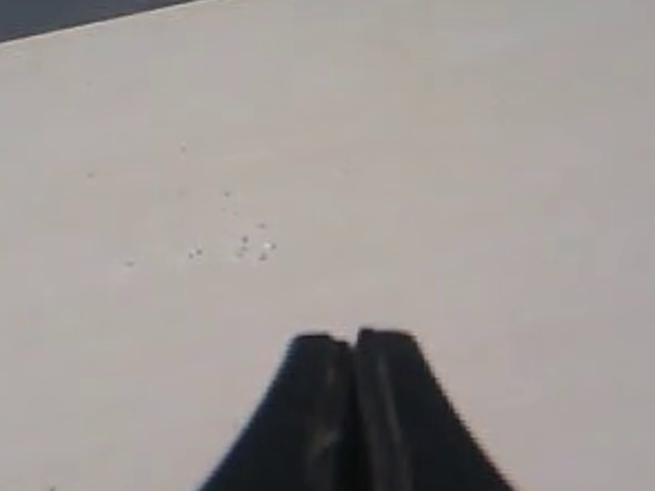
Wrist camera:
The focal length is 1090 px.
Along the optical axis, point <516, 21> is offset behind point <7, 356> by 16.0 centimetres.
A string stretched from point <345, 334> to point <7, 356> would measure 13.1 centimetres.
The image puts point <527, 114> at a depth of 52.0 centimetres.
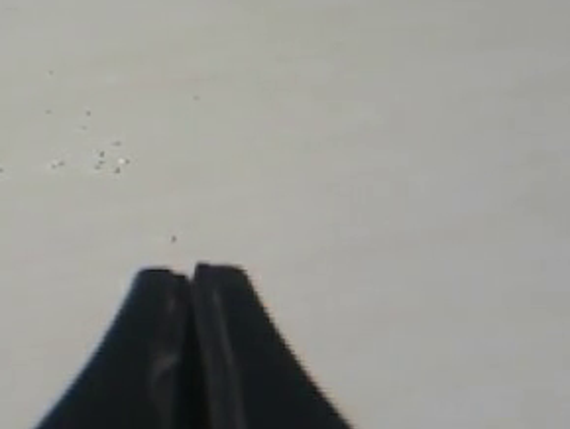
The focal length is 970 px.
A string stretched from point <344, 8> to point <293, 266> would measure 21.6 centimetres.
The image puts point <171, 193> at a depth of 43.9 centimetres.
